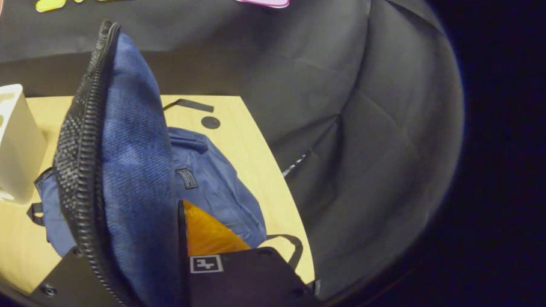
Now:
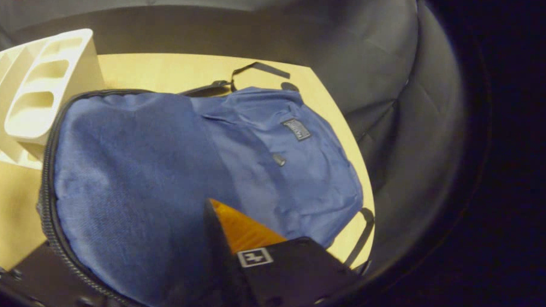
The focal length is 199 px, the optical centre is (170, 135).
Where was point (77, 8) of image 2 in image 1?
[22, 53]
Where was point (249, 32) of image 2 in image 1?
[171, 70]
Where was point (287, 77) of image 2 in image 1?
[211, 110]
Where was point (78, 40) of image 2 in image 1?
[12, 94]
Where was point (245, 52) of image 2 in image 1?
[171, 89]
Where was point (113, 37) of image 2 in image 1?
[51, 82]
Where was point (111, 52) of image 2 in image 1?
[52, 95]
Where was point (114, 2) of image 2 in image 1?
[50, 49]
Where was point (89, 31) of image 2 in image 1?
[19, 86]
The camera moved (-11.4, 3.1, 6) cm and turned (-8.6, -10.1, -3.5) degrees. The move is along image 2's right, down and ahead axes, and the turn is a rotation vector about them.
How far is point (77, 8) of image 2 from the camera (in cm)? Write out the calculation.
Same point in image 1: (22, 53)
Lens distortion: too large to triangulate
Depth by eye ~ 47.1 cm
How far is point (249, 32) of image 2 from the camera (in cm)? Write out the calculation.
Same point in image 1: (171, 70)
Lens distortion: too large to triangulate
Depth by eye ~ 47.9 cm
